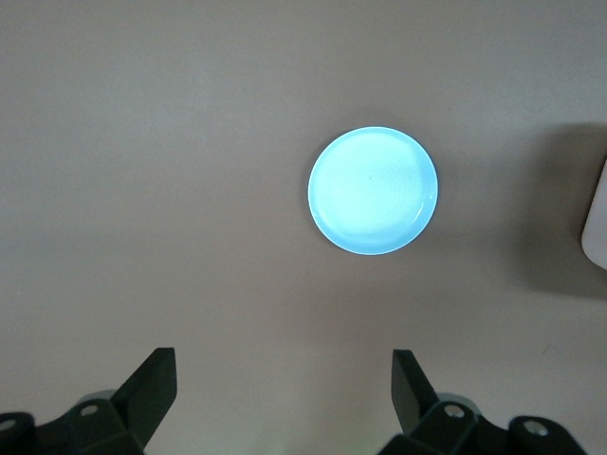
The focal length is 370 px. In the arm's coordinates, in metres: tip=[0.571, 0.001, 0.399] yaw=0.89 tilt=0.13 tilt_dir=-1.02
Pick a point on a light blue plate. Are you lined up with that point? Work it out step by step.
Light blue plate: pixel (374, 184)
Where the gripper would land: (310, 218)
Error right in the image ~ 0.094 m
Error up in the image ~ 0.051 m
Image right, in the arm's axes = (cos(yaw), sin(yaw)) = (cos(0.89), sin(0.89)) = (0.629, 0.777)
Image up, in the arm's axes = (-sin(yaw), cos(yaw)) = (-0.777, 0.629)
Move = error right * image right + error up * image up = 0.094 * (0.629, 0.777) + 0.051 * (-0.777, 0.629) = (0.019, 0.105) m
New position = tip + move = (0.571, 0.001) + (0.019, 0.105) = (0.590, 0.106) m
Distance to move = sqrt(0.019**2 + 0.105**2) = 0.107 m
Lined up (within 0.02 m)? 0.107 >= 0.02, so no
